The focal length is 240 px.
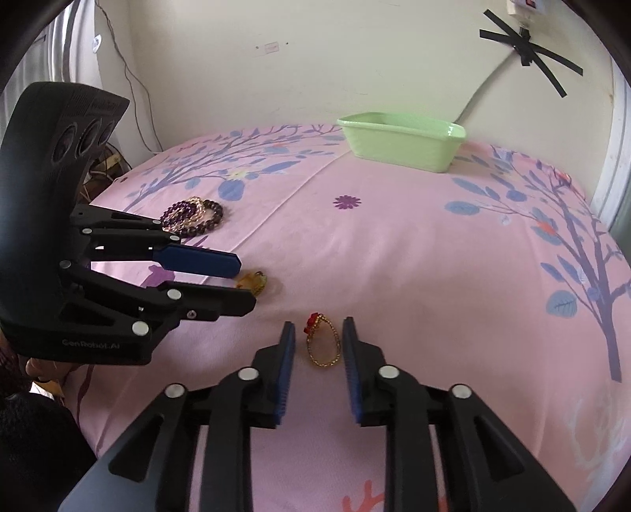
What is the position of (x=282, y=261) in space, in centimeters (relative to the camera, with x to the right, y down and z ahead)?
(-2.4, -0.5, 17.2)

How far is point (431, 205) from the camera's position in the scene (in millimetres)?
206

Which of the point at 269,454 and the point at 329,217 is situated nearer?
the point at 269,454

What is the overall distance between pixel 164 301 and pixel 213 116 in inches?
26.10

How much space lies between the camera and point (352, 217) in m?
0.20

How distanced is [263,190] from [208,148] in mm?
353

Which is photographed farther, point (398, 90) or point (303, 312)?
point (398, 90)

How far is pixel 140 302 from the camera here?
82 mm

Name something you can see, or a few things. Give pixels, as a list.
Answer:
- red-stoned gold ring (322, 343)

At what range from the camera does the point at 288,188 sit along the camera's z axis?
254mm

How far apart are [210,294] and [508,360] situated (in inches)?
6.62

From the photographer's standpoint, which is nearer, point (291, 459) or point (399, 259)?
point (291, 459)

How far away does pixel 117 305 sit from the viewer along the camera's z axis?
0.254 feet

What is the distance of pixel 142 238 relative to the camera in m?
0.12

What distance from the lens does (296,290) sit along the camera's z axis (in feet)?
0.50

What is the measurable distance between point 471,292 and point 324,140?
14.50 inches

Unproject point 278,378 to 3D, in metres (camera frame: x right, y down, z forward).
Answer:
(-0.014, 0.039, 0.079)

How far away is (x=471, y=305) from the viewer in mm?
127
